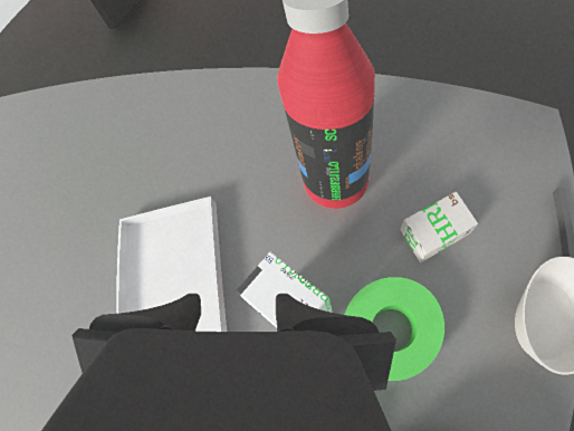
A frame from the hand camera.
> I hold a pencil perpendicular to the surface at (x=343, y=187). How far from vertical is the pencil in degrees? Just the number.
90
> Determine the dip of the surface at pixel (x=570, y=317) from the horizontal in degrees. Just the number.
2
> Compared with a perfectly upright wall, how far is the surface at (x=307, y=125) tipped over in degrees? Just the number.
0
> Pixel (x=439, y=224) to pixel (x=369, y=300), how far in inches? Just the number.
3
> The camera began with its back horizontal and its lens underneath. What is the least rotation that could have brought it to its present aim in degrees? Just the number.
26
